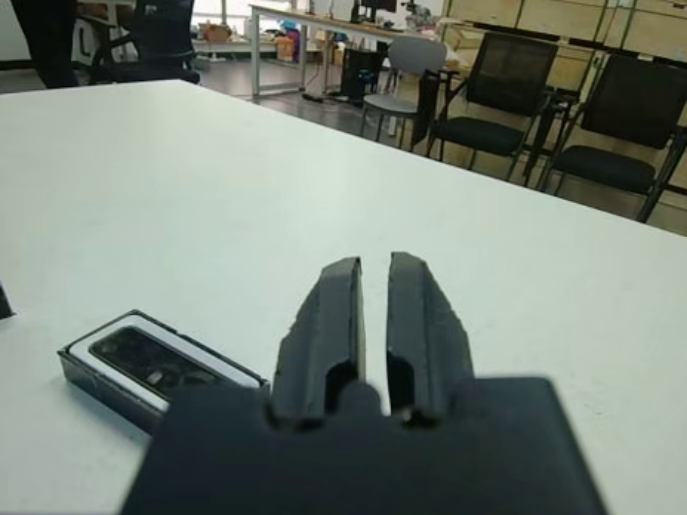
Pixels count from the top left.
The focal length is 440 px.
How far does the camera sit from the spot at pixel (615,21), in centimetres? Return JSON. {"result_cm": 214.6}
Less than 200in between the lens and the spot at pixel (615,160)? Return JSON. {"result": true}
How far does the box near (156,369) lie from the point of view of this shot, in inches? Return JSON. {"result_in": 9.4}
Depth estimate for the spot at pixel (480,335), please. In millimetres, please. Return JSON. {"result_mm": 324}
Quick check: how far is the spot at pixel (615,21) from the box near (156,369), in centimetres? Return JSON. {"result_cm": 268.4}
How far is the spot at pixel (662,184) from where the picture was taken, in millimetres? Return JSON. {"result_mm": 1943}
